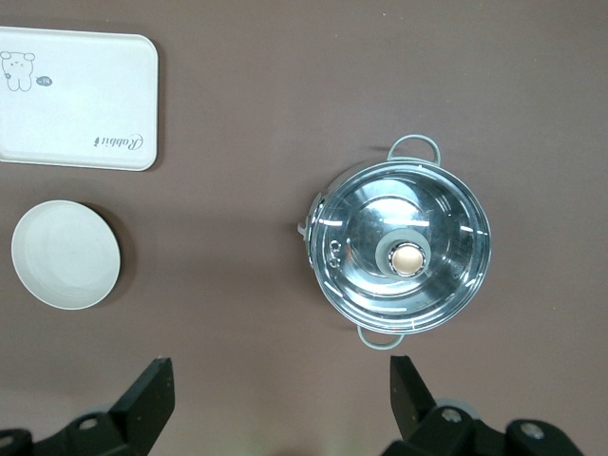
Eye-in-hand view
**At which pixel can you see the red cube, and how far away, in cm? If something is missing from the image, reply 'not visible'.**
not visible

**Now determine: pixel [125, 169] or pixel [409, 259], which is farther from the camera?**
pixel [125, 169]

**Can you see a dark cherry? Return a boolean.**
false

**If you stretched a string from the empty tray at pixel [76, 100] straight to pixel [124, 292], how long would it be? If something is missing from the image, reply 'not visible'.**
34.6 centimeters

